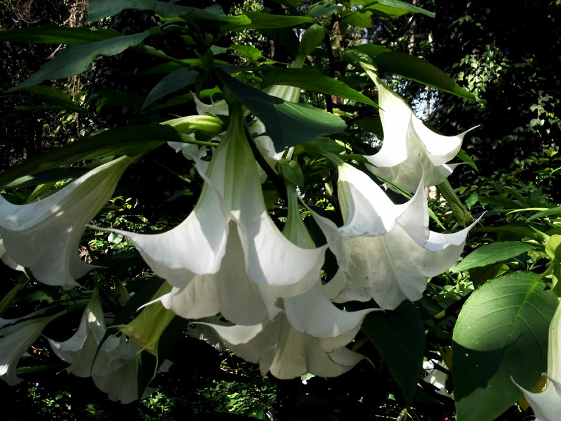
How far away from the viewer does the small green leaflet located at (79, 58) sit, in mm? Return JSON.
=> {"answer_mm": 711}
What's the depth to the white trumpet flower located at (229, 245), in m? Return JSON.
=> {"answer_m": 0.686}
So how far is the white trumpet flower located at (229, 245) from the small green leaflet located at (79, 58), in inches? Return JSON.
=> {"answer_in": 10.0}
